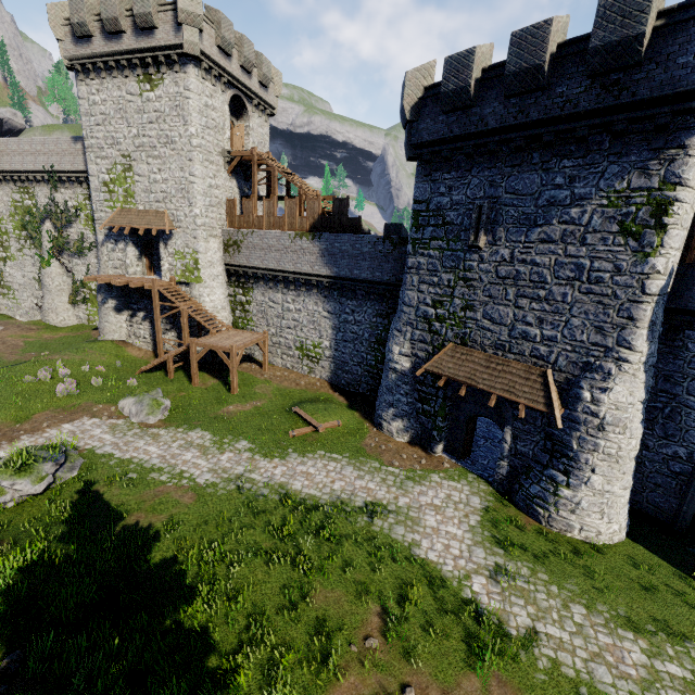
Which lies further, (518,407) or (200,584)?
(518,407)

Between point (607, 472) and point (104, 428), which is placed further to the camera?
point (104, 428)

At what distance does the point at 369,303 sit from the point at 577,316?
1159 cm

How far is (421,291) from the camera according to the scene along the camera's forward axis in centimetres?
1692

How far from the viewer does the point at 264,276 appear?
2581 centimetres

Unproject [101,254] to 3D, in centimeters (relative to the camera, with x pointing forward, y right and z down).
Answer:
(2734, -1935, -731)

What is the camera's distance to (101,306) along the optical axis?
28.2 metres

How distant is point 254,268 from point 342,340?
344 inches

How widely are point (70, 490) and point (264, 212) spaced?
19.5 m

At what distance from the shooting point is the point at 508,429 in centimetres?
1466

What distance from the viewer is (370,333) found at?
2200 cm

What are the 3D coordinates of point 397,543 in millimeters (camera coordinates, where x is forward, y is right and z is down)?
(12141, 1764, 6848)

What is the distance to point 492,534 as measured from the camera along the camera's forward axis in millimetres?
12781

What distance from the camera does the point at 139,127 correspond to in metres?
23.7

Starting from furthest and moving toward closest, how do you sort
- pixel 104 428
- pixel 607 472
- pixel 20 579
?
pixel 104 428
pixel 607 472
pixel 20 579

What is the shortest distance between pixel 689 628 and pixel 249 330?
26892 mm

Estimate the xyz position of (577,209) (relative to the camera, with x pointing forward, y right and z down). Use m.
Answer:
(11.86, 7.84, -4.73)

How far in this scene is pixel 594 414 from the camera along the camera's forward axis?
39.5 ft

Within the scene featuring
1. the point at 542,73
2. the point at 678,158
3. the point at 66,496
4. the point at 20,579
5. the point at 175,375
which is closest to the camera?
the point at 20,579

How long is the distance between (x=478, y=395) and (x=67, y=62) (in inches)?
1336

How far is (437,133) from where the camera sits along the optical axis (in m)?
14.6

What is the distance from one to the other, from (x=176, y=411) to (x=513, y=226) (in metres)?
19.3
